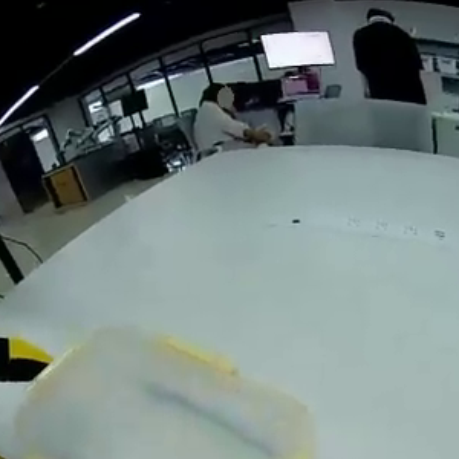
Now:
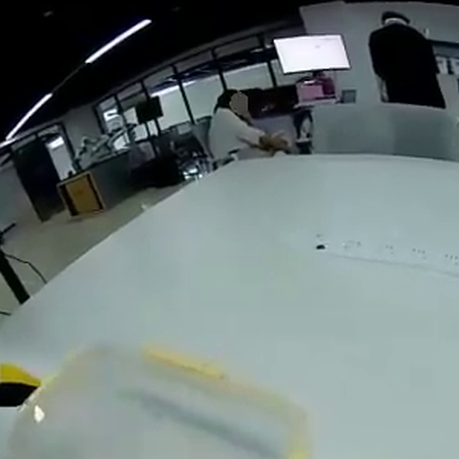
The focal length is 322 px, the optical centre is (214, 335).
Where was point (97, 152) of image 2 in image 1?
[82, 144]
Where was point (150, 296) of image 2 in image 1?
[149, 268]
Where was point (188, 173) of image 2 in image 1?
[172, 165]
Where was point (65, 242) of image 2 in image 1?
[49, 232]
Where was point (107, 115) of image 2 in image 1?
[92, 107]
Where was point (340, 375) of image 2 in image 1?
[318, 322]
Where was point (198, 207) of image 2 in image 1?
[187, 193]
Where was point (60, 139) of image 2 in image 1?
[45, 132]
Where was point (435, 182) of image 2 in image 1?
[409, 173]
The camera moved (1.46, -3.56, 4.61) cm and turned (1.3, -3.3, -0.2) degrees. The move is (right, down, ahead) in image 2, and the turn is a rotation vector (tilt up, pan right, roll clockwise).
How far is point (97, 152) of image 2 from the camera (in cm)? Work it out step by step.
Match in image 1: (82, 144)
Lens distortion: too large to triangulate
Depth ≈ 389.4 cm
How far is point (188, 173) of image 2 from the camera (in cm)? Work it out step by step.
Match in image 1: (172, 165)
Lens distortion: too large to triangulate
Depth ≈ 380.7 cm
